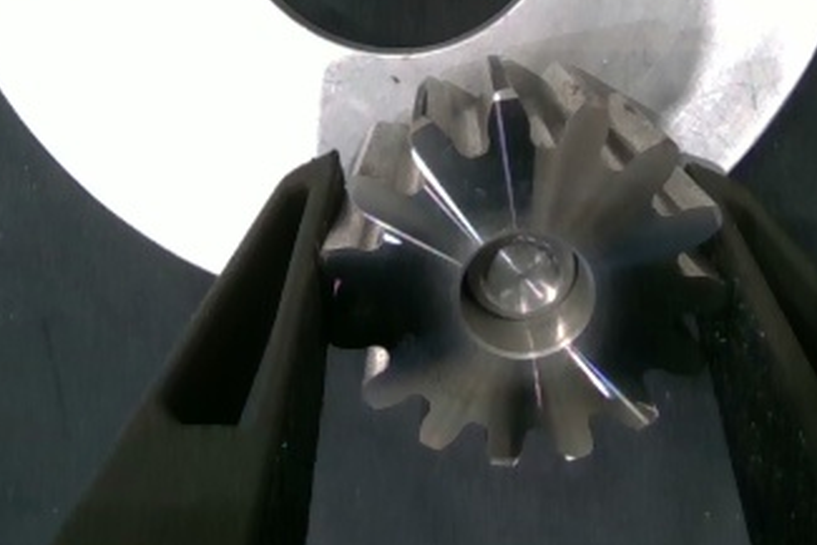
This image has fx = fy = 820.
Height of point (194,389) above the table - 0.063 metres
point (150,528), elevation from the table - 0.080 metres
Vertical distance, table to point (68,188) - 0.000 metres
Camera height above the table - 0.136 metres
